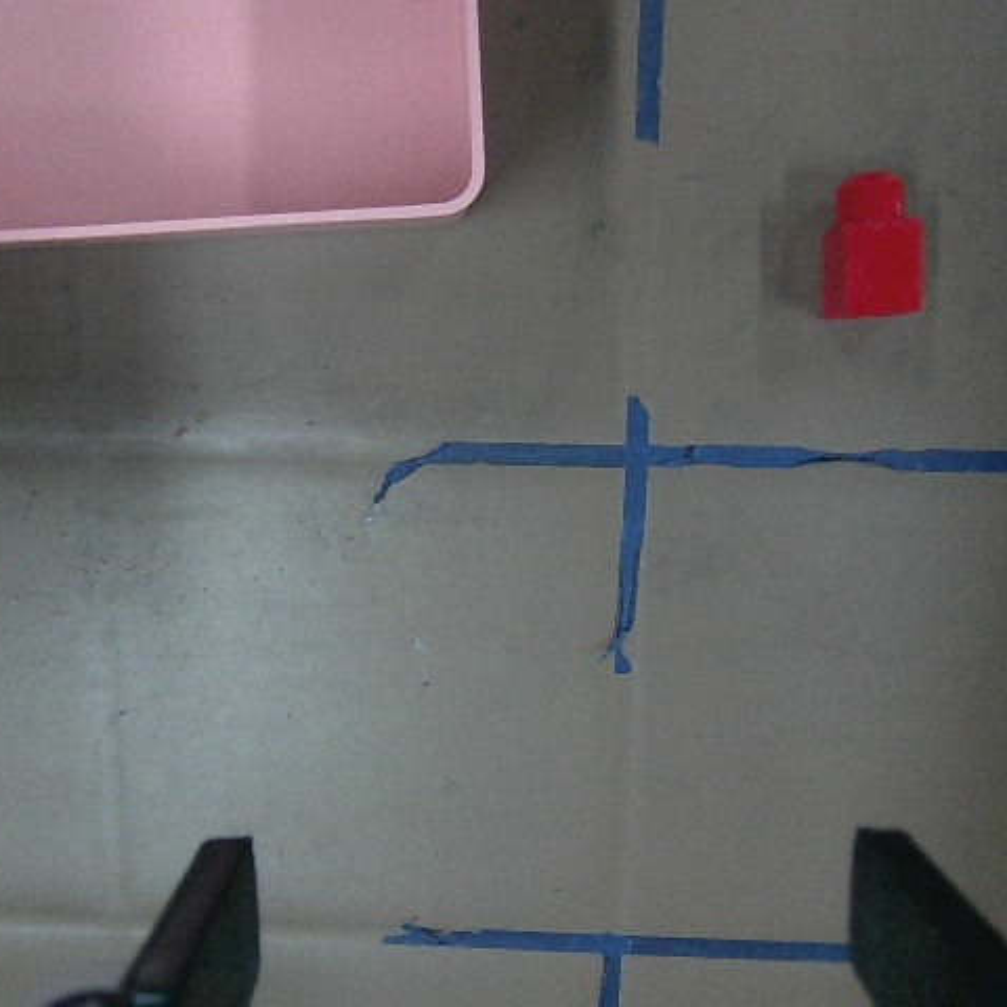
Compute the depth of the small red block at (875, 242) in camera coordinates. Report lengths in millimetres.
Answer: ~382 millimetres
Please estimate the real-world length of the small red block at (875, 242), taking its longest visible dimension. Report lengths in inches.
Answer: ~2.3 inches
